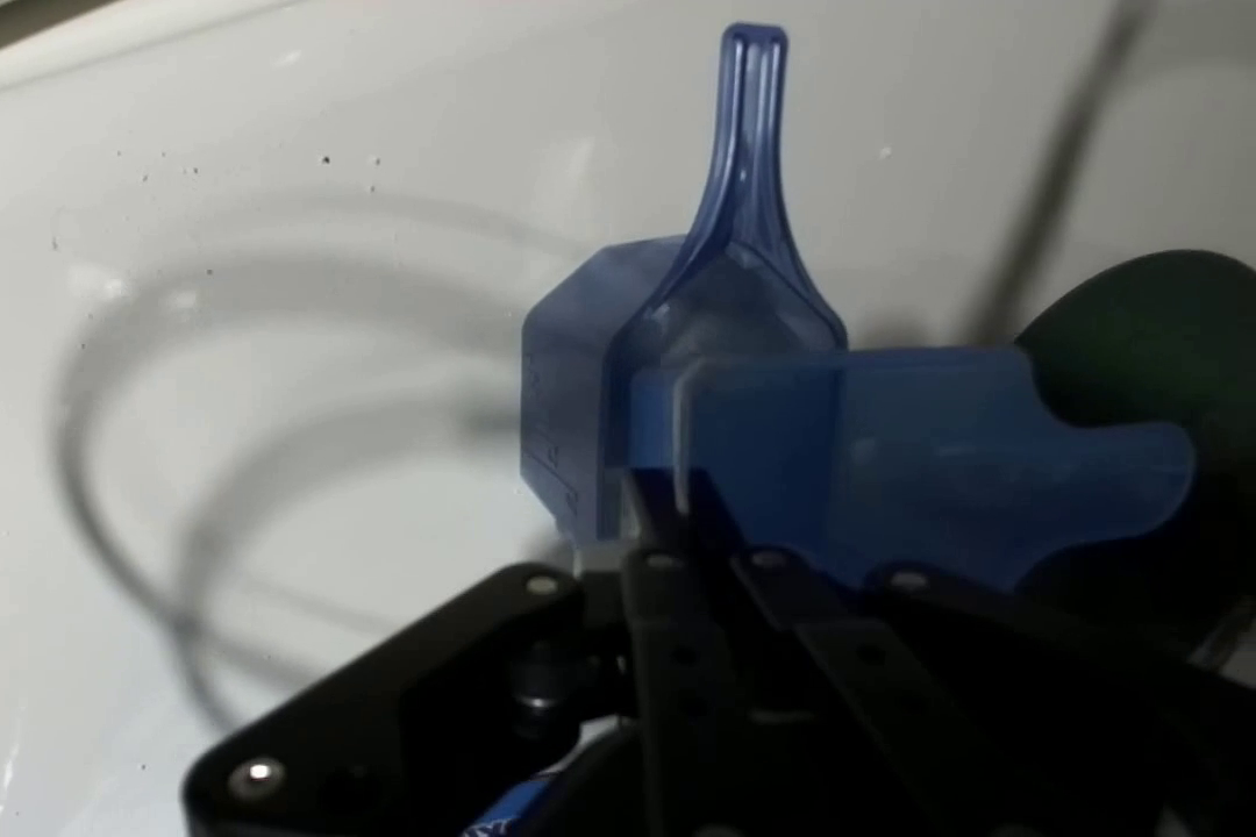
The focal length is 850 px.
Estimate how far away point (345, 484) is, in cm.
23.7
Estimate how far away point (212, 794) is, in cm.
8.2
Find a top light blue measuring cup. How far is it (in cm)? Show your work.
Position in the image: (929, 464)
Edge pixels: (671, 469), (1193, 469)
Size in pixels = 1193 - 671 = 522 px
Physical size ≈ 9.5 cm
Depth = focal length × physical size / size in pixels = 850 × 9.5 / 522 = 15.5 cm
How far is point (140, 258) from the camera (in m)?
0.205
